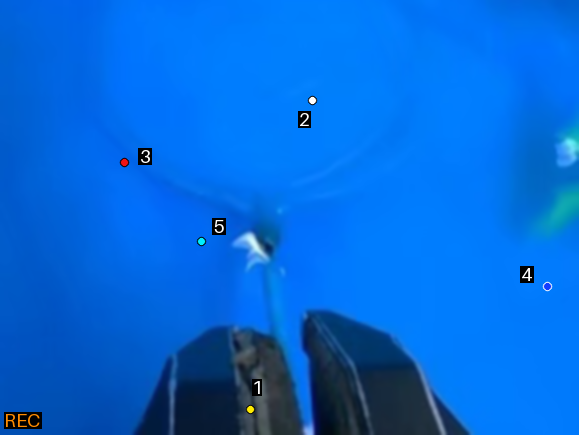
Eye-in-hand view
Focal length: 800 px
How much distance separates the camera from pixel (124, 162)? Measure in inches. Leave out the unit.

5.8

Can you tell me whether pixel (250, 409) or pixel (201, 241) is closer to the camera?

pixel (250, 409)

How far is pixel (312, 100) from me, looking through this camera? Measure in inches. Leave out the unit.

6.4

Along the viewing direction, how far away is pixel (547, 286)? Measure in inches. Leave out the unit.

6.3

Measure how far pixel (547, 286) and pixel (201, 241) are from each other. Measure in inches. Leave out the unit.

2.7

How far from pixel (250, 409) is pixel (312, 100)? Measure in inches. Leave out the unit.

3.9

